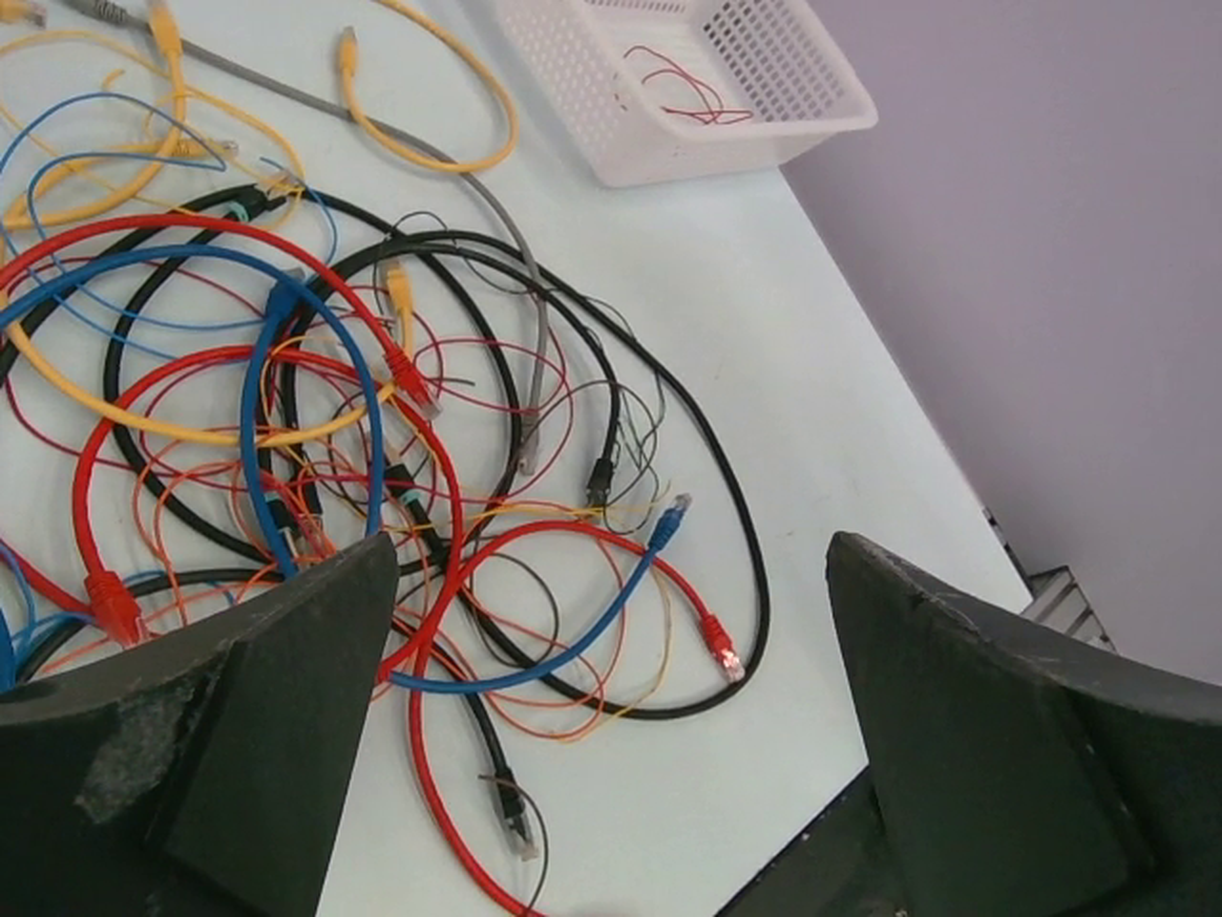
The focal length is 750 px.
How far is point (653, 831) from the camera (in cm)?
40.8
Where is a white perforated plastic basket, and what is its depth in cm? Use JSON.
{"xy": [766, 52], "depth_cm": 78.1}
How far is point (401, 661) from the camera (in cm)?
36.7
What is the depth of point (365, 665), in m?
0.13
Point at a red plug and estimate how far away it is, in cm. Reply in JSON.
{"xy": [715, 635], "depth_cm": 47.5}
